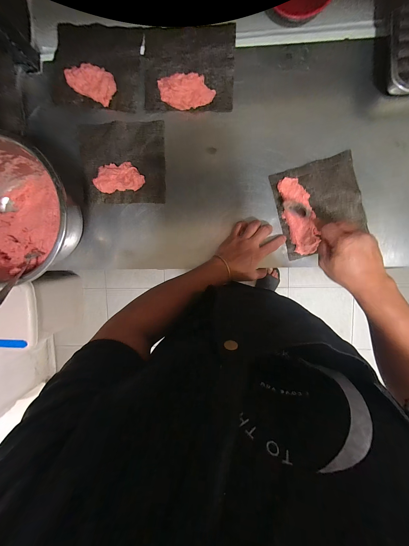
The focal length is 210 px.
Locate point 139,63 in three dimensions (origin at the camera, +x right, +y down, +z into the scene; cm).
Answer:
(-14.3, -46.1, 45.4)

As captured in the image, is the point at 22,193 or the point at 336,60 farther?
the point at 22,193

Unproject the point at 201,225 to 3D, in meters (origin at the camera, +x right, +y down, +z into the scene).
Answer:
(-0.008, -0.111, 0.484)

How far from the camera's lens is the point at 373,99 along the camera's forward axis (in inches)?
17.09

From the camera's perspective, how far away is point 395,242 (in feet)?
1.528

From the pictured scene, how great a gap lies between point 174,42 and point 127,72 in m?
0.121

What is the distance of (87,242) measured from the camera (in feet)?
1.738

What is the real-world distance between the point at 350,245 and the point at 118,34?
652mm

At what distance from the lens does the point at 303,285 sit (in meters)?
1.288

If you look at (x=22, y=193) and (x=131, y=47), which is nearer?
(x=131, y=47)

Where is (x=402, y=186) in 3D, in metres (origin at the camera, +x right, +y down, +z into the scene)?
(0.429, -0.186, 0.445)

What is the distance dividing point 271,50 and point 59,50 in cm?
48.5

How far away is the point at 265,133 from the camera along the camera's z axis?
46.4 cm

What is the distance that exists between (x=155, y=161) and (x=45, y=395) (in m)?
0.475

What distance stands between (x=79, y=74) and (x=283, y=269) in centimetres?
117.4

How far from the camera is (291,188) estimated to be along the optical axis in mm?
457

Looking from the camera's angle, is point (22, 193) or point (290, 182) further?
point (22, 193)

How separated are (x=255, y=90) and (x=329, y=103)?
16.2cm

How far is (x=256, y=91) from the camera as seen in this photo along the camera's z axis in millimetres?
452

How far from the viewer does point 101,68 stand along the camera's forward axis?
460 mm

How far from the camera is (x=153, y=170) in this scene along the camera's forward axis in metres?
0.485
